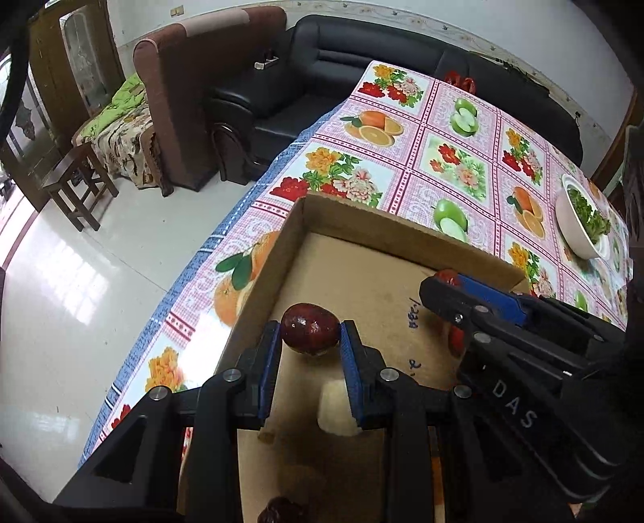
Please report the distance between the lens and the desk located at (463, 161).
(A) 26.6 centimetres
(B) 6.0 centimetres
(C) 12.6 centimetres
A
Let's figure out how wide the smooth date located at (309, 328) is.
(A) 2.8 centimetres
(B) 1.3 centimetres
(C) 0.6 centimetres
A
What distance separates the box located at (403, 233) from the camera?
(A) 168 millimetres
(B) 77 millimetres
A
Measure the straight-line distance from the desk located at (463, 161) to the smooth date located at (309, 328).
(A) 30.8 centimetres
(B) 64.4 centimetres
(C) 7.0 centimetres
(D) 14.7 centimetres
A
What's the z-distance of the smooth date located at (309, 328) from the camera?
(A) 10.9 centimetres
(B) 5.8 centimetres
A
